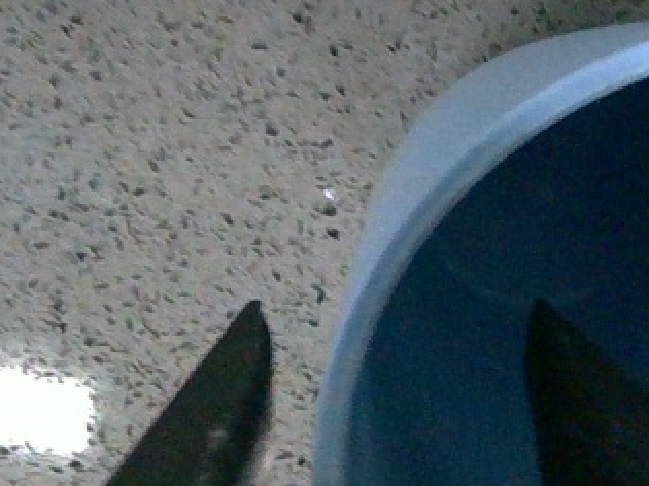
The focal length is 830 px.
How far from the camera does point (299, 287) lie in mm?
180

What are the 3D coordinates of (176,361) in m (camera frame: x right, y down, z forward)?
(-0.033, 0.026, 0.186)

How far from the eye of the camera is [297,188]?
17.4 centimetres

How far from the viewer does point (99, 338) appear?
7.29 inches

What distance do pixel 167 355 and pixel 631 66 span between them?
0.14 meters

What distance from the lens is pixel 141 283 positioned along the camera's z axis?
0.18 meters

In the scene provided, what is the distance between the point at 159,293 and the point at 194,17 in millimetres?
60

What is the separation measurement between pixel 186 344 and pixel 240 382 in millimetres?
103

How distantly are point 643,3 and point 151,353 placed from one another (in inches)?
5.02

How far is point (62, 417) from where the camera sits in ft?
0.62

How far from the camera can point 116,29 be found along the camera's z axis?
168mm

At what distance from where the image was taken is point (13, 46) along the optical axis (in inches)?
6.67

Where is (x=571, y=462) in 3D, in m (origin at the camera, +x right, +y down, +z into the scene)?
(0.025, 0.022, 0.085)

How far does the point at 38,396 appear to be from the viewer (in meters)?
0.19

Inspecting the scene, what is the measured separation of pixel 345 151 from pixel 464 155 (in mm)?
104

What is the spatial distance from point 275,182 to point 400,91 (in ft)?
0.11

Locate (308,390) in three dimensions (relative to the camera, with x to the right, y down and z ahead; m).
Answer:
(-0.004, 0.032, 0.186)

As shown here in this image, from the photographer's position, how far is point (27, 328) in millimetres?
185
